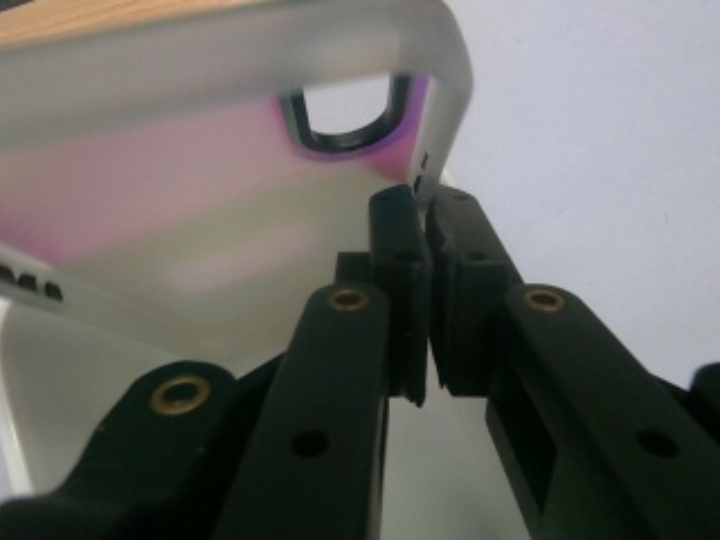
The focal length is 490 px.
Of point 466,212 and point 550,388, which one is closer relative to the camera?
point 550,388

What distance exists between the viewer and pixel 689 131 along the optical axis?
209mm

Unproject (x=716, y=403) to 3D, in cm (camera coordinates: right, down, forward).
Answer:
(4.5, 1.7, 5.9)

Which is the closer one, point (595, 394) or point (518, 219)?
point (595, 394)

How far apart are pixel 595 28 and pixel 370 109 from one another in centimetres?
11.5

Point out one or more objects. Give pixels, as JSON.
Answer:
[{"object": "white tray", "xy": [43, 381]}, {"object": "translucent phone case", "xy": [187, 192]}]

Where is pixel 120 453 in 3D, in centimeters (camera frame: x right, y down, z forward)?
(-2.6, 2.0, 5.5)

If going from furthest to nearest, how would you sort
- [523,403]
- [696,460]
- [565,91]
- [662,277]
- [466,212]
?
[565,91], [662,277], [466,212], [523,403], [696,460]

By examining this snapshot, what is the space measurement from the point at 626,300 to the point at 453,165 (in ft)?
0.29

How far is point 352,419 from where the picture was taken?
0.06 meters

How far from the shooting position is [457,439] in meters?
0.17

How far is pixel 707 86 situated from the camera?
0.21 m

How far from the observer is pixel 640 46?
220mm

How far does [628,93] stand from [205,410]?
9.04 inches

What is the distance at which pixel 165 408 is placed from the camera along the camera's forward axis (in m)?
0.06

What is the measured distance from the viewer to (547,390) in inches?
2.48

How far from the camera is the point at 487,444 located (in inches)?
6.80

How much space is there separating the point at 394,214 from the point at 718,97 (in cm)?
19.9
